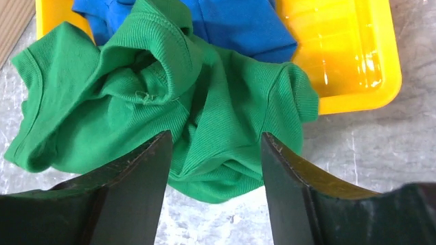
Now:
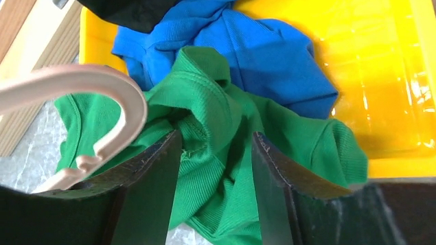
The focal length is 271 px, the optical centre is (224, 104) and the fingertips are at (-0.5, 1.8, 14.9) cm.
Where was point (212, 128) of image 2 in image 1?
[172, 68]
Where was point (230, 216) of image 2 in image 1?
[193, 155]
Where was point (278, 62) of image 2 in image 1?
[241, 15]
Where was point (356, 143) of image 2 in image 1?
[309, 84]
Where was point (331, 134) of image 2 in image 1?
[287, 76]
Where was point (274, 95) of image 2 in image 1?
[238, 47]
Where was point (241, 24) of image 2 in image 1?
out of view
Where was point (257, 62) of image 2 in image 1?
[221, 15]
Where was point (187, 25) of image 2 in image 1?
out of view
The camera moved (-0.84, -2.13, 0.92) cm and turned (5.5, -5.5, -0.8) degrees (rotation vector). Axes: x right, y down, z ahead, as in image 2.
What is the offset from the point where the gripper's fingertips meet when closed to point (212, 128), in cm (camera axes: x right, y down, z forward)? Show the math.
Match in image 1: (172, 68)
Lens distortion: small
Without the rotation = (172, 68) rotated by (-5.5, 5.5, 0.8) degrees = (199, 94)
Disparity in y = 94 - 128 = -34 px
Pixels from centre = 94 - 104 = -10 px
Depth = (focal length * move down - pixels from centre * move ahead) / disparity = (271 * (-2.13) - (-10) * 0.92) / (-34) = (-577.23 - (-9.2)) / (-34) = -568.03 / (-34) = 16.7 cm
Right of the camera = (x - centre x) * depth / focal length = (212 - 224) * 16.7 / 271 = -0.7 cm
Down from the camera = (y - centre y) * depth / focal length = (128 - 104) * 16.7 / 271 = 1.5 cm
Offset = (right, down, depth) - fingertips = (-0.7, 1.5, 16.7) - (-0.5, 1.8, 14.9) = (-0.2, -0.3, 1.8) cm
Between the fingers? maybe
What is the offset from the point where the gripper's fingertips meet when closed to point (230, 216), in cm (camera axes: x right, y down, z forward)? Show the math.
Match in image 1: (193, 155)
Lens distortion: small
Without the rotation = (193, 155) rotated by (-5.5, 5.5, 0.8) degrees = (218, 182)
Disparity in y = 182 - 216 = -34 px
Pixels from centre = 182 - 104 = 78 px
Depth = (focal length * move down - pixels from centre * move ahead) / disparity = (271 * (-2.13) - 78 * 0.92) / (-34) = (-577.23 - 71.76) / (-34) = -648.99 / (-34) = 19.1 cm
Right of the camera = (x - centre x) * depth / focal length = (230 - 224) * 19.1 / 271 = 0.4 cm
Down from the camera = (y - centre y) * depth / focal length = (216 - 104) * 19.1 / 271 = 7.9 cm
Offset = (right, down, depth) - fingertips = (0.4, 7.9, 19.1) - (-0.5, 1.8, 14.9) = (0.9, 6.1, 4.2) cm
Between the fingers? no
